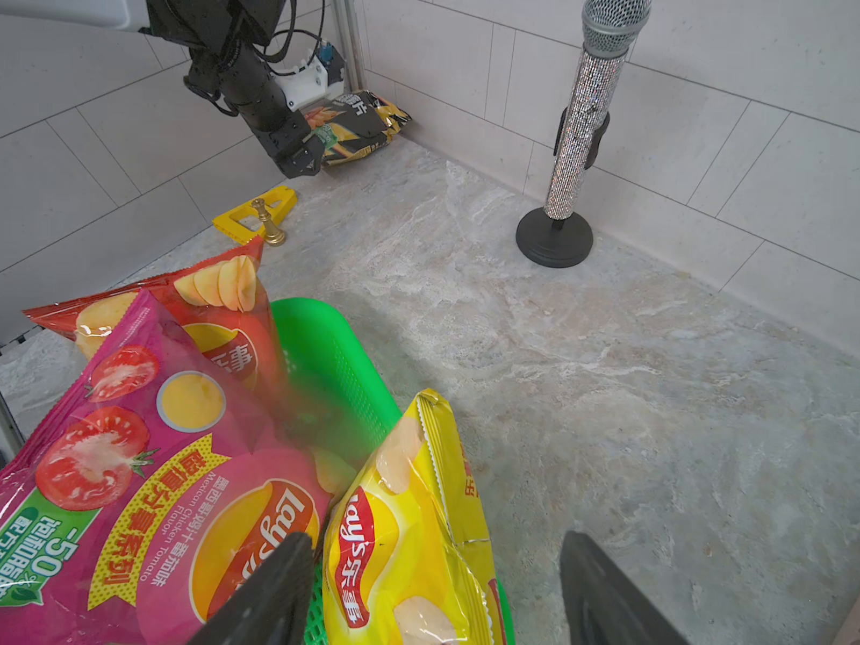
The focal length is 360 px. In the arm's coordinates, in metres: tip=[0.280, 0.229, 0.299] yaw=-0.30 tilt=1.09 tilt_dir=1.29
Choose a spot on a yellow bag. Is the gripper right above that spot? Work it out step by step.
Yellow bag: at (410, 587)
Where the gripper would land: (444, 585)
Gap right in the picture ≈ -0.019 m
Gap up in the picture ≈ 0.000 m
Picture right, in the arm's axes = (cos(yaw), sin(yaw)) = (cos(-0.30), sin(-0.30)) = (0.955, -0.296)
Picture up, in the arm's axes = (-sin(yaw), cos(yaw)) = (0.296, 0.955)
Move = gap right × picture right + gap up × picture up = -0.019 × (0.955, -0.296) + 0.000 × (0.296, 0.955) = (-0.018, 0.006) m
New position = tip + move = (0.280, 0.229) + (-0.018, 0.006) = (0.262, 0.235) m
Length of the move = √((-0.018)² + 0.006²) = 0.019 m
Lined up (within 0.02 m)? 0.019 < 0.02, so yes
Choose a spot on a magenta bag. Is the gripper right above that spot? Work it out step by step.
Magenta bag: at (156, 487)
Where the gripper would land: (444, 585)
Gap right in the picture ≈ -0.180 m
Gap up in the picture ≈ 0.049 m
Picture right, in the arm's axes = (cos(yaw), sin(yaw)) = (cos(-0.30), sin(-0.30)) = (0.955, -0.296)
Picture up, in the arm's axes = (-sin(yaw), cos(yaw)) = (0.296, 0.955)
Move = gap right × picture right + gap up × picture up = -0.180 × (0.955, -0.296) + 0.049 × (0.296, 0.955) = (-0.157, 0.100) m
New position = tip + move = (0.280, 0.229) + (-0.157, 0.100) = (0.123, 0.329) m
Length of the move = √((-0.157)² + 0.100²) = 0.186 m
Lined up (within 0.02 m)? 0.186 ≥ 0.02, so no
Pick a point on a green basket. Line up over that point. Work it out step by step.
Green basket: at (328, 361)
Where the gripper would land: (444, 585)
Gap right in the picture ≈ -0.128 m
Gap up in the picture ≈ 0.200 m
Picture right, in the arm's axes = (cos(yaw), sin(yaw)) = (cos(-0.30), sin(-0.30)) = (0.955, -0.296)
Picture up, in the arm's axes = (-sin(yaw), cos(yaw)) = (0.296, 0.955)
Move = gap right × picture right + gap up × picture up = -0.128 × (0.955, -0.296) + 0.200 × (0.296, 0.955) = (-0.063, 0.229) m
New position = tip + move = (0.280, 0.229) + (-0.063, 0.229) = (0.217, 0.458) m
Length of the move = √((-0.063)² + 0.229²) = 0.238 m
Already lined up (within 0.02 m)? 0.238 ≥ 0.02, so no
